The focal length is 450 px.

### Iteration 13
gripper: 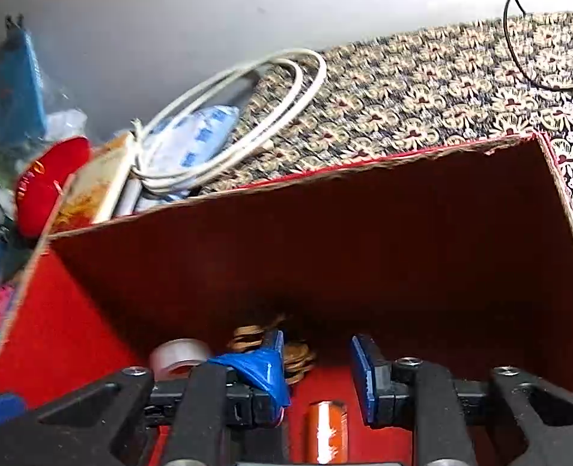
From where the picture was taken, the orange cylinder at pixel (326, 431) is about 8.7 in away.

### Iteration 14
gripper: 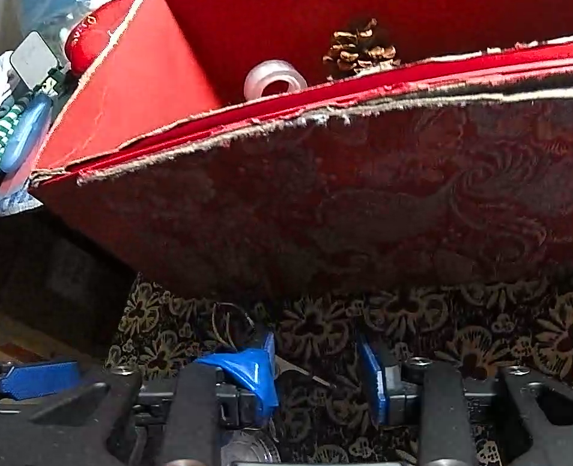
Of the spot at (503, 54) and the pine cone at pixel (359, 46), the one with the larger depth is the pine cone at pixel (359, 46).
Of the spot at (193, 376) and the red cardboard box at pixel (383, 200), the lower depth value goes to the spot at (193, 376).
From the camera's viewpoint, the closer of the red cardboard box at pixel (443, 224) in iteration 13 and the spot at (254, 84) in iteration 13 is the red cardboard box at pixel (443, 224) in iteration 13.
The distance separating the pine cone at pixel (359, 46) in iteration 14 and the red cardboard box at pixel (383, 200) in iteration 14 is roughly 6.3 in.
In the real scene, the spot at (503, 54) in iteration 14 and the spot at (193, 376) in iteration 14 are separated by 4.3 in, point to point.
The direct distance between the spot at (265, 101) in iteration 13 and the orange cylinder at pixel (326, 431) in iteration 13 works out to 15.4 in.
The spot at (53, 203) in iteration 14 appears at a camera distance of 7.6 in.
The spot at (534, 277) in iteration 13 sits 7.6 in from the camera.
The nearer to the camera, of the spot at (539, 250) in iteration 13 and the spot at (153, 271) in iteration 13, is the spot at (539, 250) in iteration 13.
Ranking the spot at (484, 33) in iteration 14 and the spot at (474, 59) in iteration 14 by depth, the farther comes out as the spot at (484, 33) in iteration 14.
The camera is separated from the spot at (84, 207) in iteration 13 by 18.6 in.
